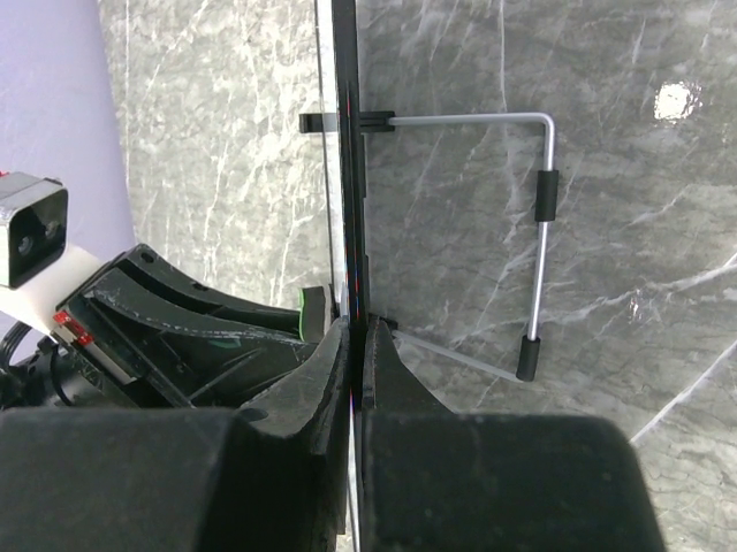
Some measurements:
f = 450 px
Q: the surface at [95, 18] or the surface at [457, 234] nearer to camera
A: The surface at [457, 234]
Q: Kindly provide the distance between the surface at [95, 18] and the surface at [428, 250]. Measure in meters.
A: 0.596 meters
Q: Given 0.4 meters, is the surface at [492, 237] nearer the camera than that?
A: Yep
